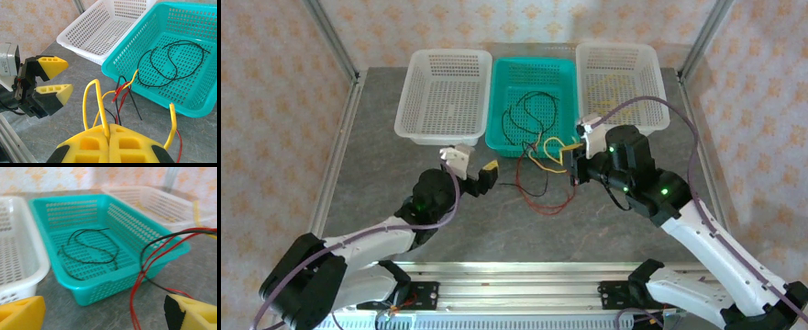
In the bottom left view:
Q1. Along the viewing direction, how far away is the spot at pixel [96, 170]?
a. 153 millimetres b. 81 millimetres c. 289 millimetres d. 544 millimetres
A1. d. 544 millimetres

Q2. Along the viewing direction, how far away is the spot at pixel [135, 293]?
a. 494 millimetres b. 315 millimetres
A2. b. 315 millimetres

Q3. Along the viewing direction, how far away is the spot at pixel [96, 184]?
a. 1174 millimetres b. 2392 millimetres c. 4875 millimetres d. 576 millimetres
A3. d. 576 millimetres

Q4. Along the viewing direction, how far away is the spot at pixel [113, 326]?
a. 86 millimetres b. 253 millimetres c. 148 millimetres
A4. b. 253 millimetres

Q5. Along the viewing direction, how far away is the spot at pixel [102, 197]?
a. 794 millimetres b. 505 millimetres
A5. b. 505 millimetres

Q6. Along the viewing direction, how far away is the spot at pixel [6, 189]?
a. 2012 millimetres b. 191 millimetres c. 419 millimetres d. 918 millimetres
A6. c. 419 millimetres

